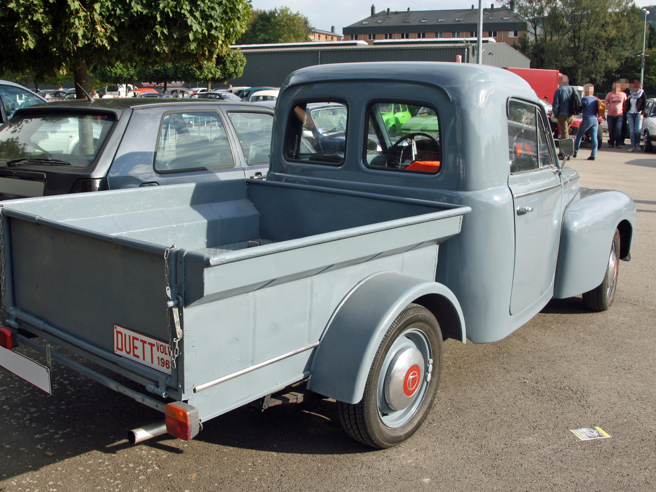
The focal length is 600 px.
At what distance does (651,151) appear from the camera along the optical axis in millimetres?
18236

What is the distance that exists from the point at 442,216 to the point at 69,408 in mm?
2290

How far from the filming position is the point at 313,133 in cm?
417

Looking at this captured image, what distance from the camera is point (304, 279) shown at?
241cm

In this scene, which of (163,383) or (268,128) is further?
(268,128)

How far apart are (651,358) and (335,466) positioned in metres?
2.62

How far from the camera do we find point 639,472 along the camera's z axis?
2865 mm

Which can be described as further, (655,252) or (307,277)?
(655,252)

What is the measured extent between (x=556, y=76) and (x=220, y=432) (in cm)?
3705

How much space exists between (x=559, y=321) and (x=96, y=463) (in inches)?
143

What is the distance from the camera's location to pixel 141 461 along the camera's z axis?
2.84 m

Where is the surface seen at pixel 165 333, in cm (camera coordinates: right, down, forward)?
(-60, 33, 223)

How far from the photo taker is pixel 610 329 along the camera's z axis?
473cm

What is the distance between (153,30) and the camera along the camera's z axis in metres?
7.22

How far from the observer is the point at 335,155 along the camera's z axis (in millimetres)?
3969

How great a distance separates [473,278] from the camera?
10.8 ft

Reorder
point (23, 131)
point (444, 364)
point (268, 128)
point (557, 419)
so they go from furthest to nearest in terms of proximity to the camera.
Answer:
point (268, 128)
point (23, 131)
point (444, 364)
point (557, 419)

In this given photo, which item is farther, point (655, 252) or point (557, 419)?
point (655, 252)

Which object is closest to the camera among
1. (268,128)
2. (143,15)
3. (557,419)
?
(557,419)

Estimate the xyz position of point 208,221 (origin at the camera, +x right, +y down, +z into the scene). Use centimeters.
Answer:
(-78, -16, 391)

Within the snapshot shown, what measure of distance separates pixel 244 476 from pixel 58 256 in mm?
1285

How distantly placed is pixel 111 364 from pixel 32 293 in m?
0.66

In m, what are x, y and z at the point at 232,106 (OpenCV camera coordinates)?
(-0.90, -1.32, 5.65)
